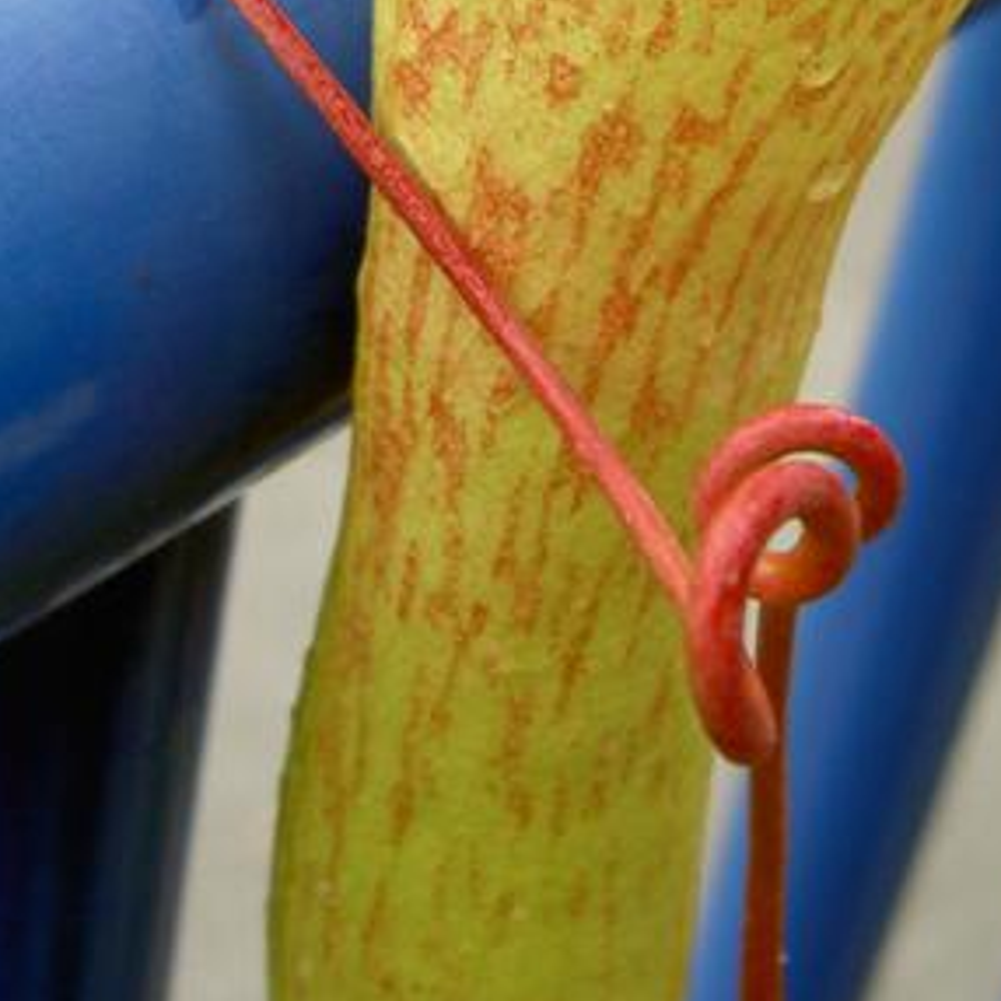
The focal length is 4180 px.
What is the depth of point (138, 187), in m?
0.252
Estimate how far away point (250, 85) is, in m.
0.260
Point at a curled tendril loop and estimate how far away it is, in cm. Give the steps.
Location: (750, 561)
Endpoints: (708, 733), (831, 407)
Size in pixels = √((831 − 708)² + (733 − 407)²) = 348 px
Actual size ≈ 2.0 cm
Depth = focal length × actual size ÷ size in pixels = 4180 × 2.0 ÷ 348 = 24.0 cm
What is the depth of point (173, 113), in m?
0.254
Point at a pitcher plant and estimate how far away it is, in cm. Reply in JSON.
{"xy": [673, 264], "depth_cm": 26.8}
